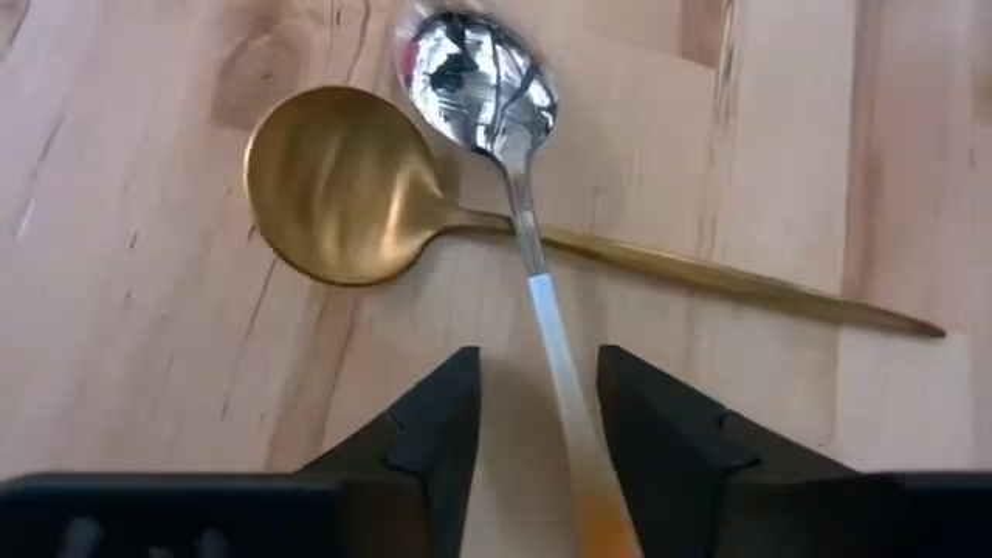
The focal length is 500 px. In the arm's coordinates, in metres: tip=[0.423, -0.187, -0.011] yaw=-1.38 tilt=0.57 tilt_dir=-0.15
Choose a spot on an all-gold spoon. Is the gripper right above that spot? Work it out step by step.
All-gold spoon: pixel (338, 186)
Where the gripper would land: (546, 371)
Error right in the picture ≈ -0.043 m
Error up in the picture ≈ 0.034 m
Picture right, in the arm's axes = (cos(yaw), sin(yaw)) = (cos(-1.38), sin(-1.38)) = (0.190, -0.982)
Picture up, in the arm's axes = (-sin(yaw), cos(yaw)) = (0.982, 0.190)
Move = error right × picture right + error up × picture up = -0.043 × (0.190, -0.982) + 0.034 × (0.982, 0.190) = (0.025, 0.049) m
New position = tip + move = (0.423, -0.187) + (0.025, 0.049) = (0.448, -0.138) m
Length of the move = √(0.025² + 0.049²) = 0.055 m
Lined up (within 0.02 m)? 0.055 ≥ 0.02, so no
